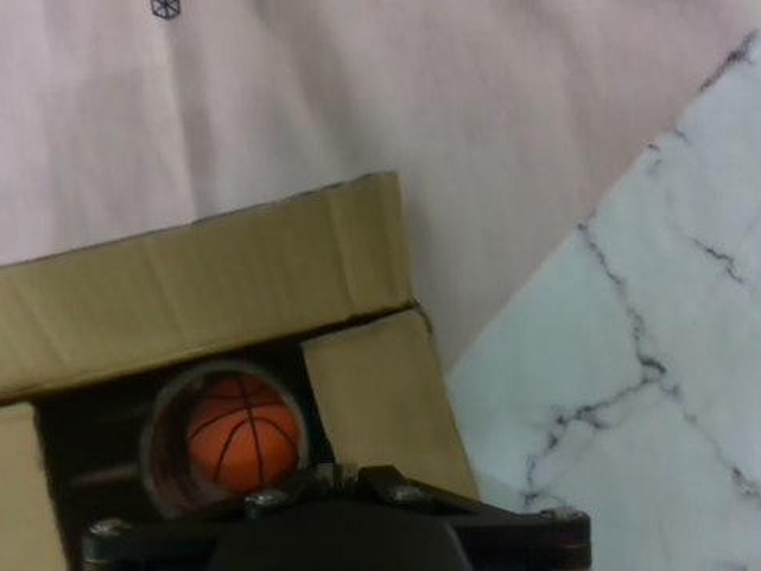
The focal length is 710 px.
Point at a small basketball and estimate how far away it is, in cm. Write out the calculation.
Location: (241, 422)
Edges: (194, 462), (286, 406)
Size in the image = sqrt((286 - 194)^2 + (462 - 406)^2) = 108 px
Physical size: about 5.5 cm
Distance from the camera = focal length * physical size / size in the image = 710 * 5.5 / 108 = 36.2 cm
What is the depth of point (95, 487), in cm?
39.5
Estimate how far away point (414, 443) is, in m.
0.28
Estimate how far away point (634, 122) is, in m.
0.42
